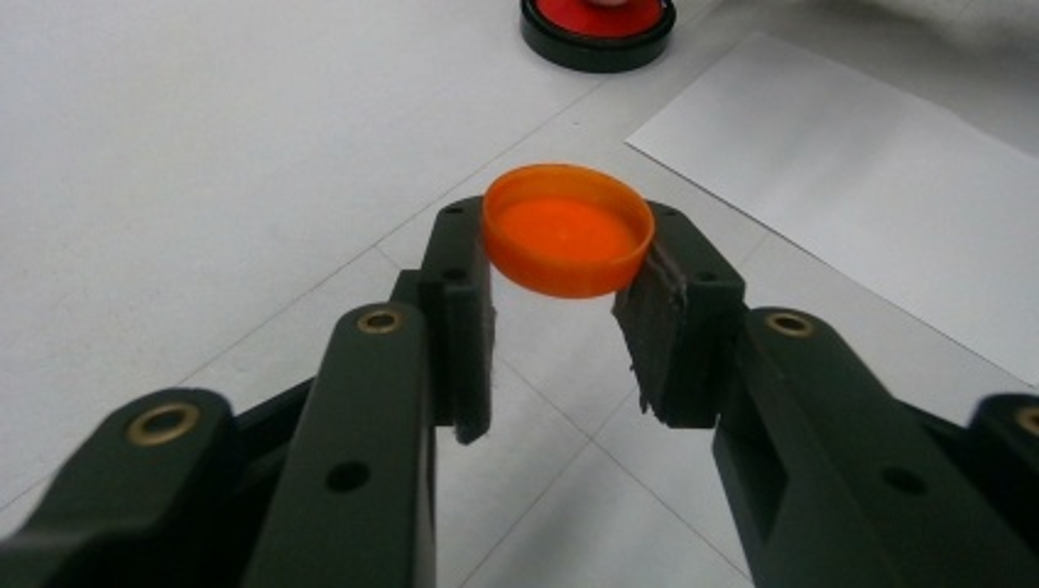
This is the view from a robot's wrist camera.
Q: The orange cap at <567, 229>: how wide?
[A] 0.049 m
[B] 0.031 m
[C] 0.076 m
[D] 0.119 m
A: B
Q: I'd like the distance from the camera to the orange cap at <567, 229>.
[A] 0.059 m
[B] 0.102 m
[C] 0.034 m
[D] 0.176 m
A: B
